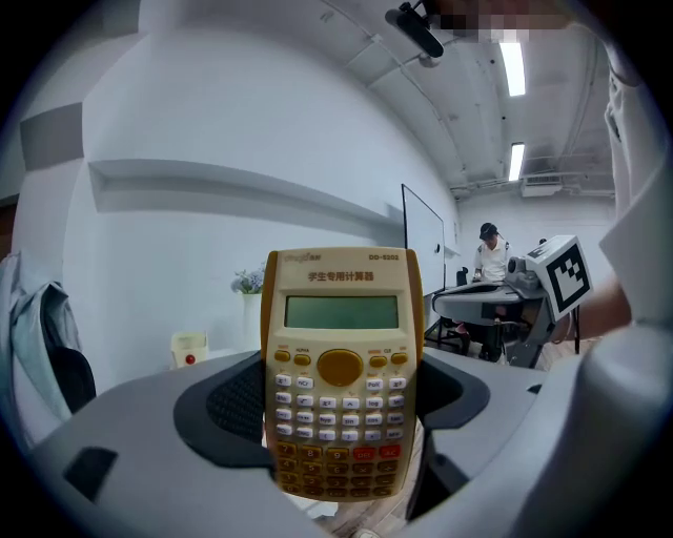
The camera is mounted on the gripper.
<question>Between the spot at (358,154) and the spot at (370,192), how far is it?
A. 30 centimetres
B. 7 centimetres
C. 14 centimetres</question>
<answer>A</answer>
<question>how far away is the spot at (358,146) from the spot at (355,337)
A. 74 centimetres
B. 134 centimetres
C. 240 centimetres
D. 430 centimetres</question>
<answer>B</answer>
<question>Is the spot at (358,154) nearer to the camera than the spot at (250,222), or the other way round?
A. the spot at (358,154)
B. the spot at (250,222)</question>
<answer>B</answer>
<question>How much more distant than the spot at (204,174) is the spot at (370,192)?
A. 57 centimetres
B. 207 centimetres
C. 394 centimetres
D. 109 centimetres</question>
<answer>A</answer>
